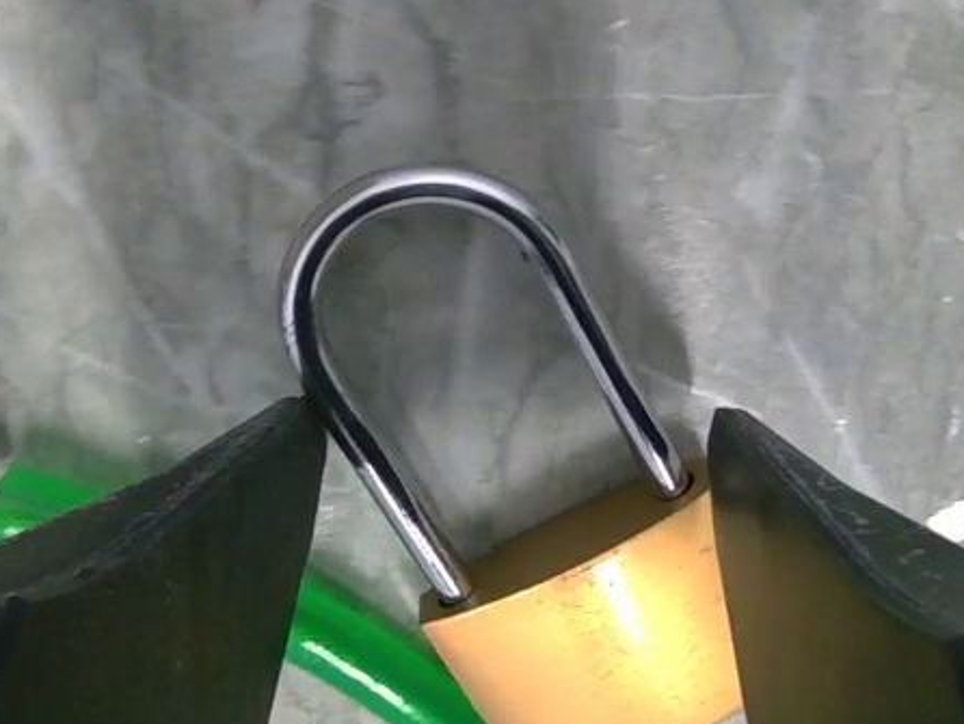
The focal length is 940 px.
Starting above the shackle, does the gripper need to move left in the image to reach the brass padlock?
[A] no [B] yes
A
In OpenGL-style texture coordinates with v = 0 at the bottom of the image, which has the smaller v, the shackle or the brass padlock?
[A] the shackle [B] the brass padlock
B
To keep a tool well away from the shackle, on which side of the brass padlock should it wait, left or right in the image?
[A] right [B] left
A
